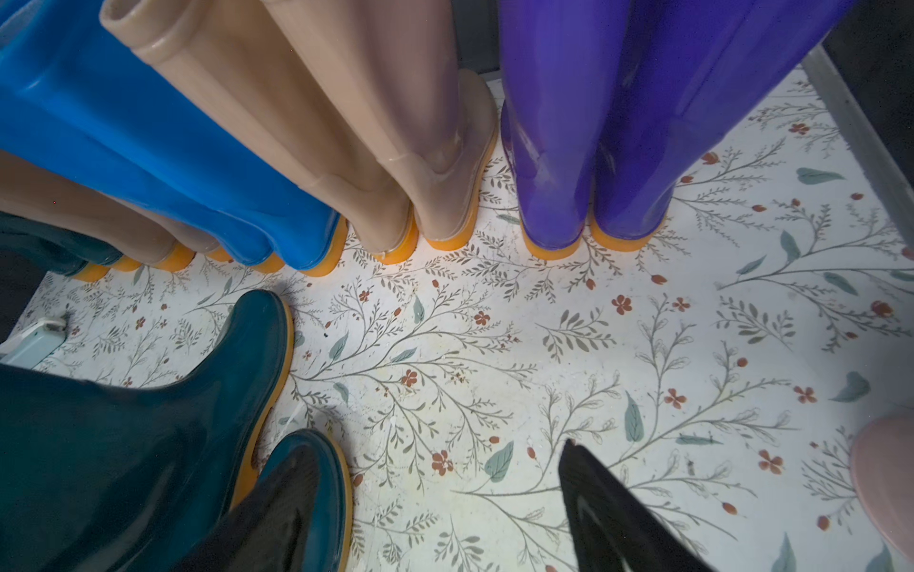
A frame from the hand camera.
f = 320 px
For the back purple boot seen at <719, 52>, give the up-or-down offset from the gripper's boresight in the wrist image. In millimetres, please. Up 108 millimetres
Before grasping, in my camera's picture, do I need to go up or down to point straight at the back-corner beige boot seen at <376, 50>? Up
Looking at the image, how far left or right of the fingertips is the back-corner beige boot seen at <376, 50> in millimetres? Left 37 millimetres
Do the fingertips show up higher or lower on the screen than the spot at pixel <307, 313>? Lower
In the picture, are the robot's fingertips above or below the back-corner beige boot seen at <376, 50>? Below
